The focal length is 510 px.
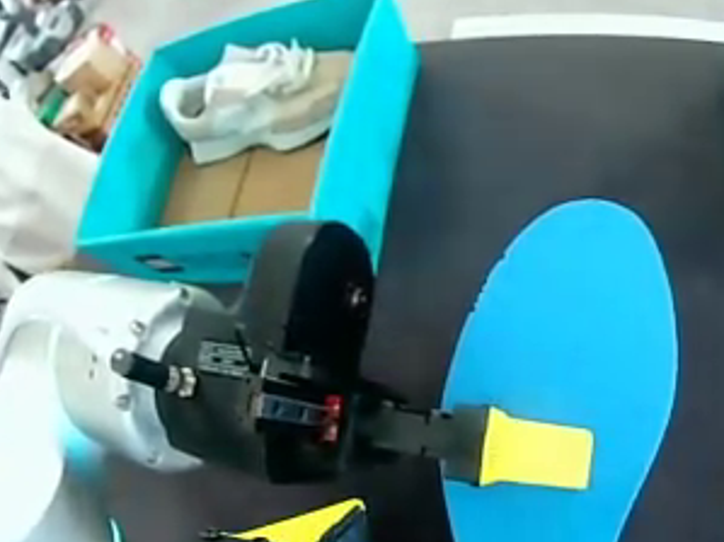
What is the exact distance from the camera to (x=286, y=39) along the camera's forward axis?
0.594 m

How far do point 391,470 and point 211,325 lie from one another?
0.308 metres

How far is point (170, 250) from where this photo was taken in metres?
0.531

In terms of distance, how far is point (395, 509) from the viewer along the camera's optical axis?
0.444m

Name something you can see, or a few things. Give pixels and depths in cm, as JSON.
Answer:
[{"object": "insole", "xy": [558, 337], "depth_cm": 18.3}]

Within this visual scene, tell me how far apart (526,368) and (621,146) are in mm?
398

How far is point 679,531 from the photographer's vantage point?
1.091 feet

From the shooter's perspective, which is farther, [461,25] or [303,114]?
[461,25]

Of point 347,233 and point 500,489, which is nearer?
point 500,489

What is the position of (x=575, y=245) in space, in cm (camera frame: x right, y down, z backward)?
(8.6, -1.1, -19.5)

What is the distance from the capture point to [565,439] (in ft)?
0.523

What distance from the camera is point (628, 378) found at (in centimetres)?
16.6

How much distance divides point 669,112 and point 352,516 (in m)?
0.547

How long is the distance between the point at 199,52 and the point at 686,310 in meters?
0.671

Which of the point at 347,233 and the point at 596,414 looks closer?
the point at 596,414

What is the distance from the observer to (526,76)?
0.555 meters

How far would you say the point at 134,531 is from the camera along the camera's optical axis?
0.570 metres

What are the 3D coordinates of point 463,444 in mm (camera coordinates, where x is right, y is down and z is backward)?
(32, 57, -160)
